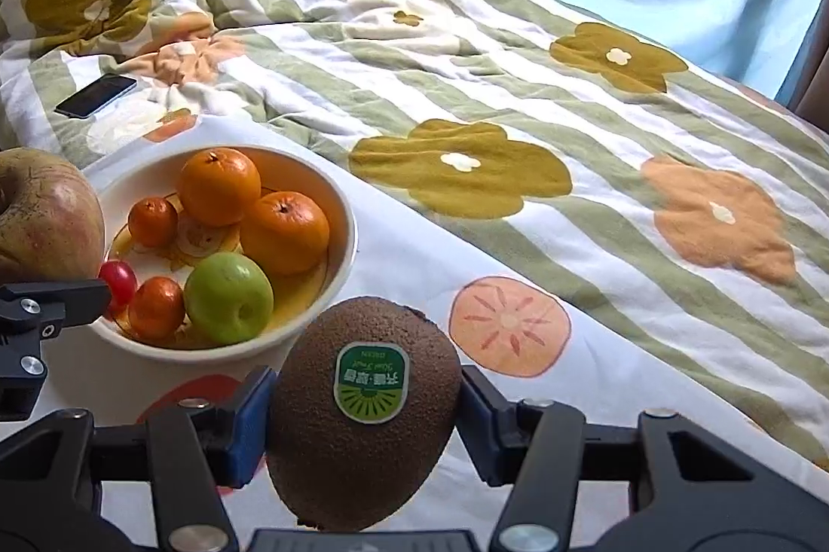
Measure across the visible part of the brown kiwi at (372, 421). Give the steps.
Actual span: about 4.1 cm
Endpoints: (275, 387), (444, 447)
Span in the image = sqrt((444 - 275)^2 + (447 - 387)^2) = 179 px
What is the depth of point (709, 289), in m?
0.624
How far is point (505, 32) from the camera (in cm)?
109.5
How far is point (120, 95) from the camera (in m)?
0.900
